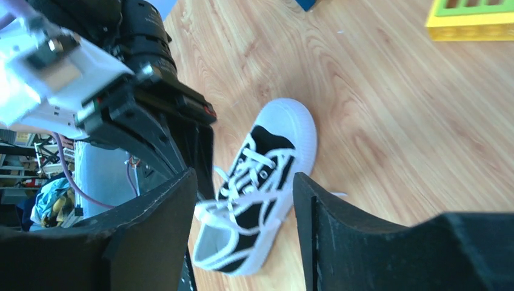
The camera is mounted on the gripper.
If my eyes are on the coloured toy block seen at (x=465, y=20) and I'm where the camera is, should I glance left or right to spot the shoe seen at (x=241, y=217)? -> Left.
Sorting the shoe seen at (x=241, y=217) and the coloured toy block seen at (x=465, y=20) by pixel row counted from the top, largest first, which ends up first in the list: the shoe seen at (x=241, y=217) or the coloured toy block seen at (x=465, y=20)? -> The shoe.
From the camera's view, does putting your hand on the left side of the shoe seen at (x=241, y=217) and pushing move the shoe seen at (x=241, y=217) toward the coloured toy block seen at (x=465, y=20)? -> Yes.
